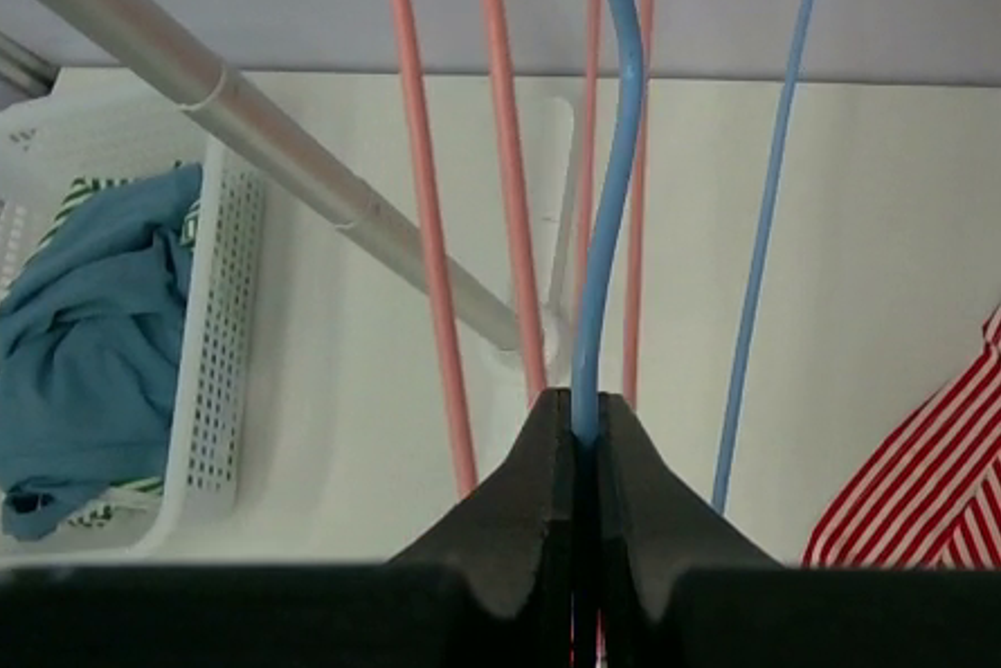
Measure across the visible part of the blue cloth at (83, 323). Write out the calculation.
Physical size ≈ 23.9 cm
Edges: (56, 527), (102, 191)
Size in the image = √((102 − 56)² + (527 − 191)²) = 339 px
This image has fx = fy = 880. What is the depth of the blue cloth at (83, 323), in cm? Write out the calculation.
Depth = focal length × physical size ÷ size in the image = 880 × 23.9 ÷ 339 = 62.0 cm
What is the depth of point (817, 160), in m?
0.585
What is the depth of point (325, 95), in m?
0.725
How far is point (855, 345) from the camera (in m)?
0.540
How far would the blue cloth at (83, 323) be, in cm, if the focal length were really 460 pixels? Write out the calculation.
Depth = focal length × physical size ÷ size in the image = 460 × 23.9 ÷ 339 = 32.4 cm
